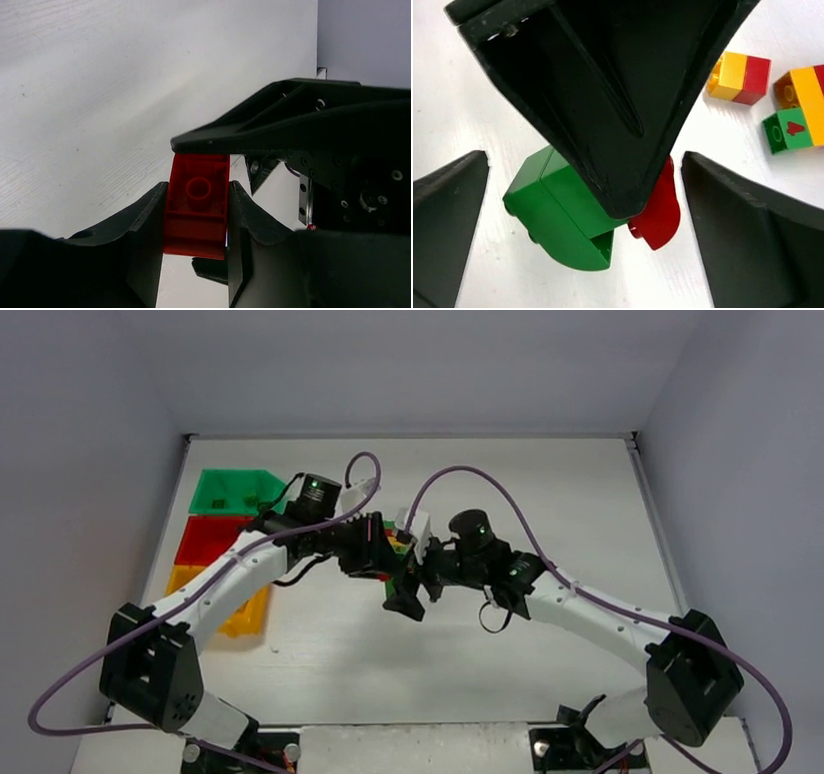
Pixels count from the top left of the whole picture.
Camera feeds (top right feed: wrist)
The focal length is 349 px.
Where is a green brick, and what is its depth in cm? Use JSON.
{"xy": [559, 213], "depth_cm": 13.2}
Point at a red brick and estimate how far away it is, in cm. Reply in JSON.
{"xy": [658, 213], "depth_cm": 12.8}
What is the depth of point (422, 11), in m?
0.37
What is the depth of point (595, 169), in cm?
11.3
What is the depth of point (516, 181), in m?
0.14
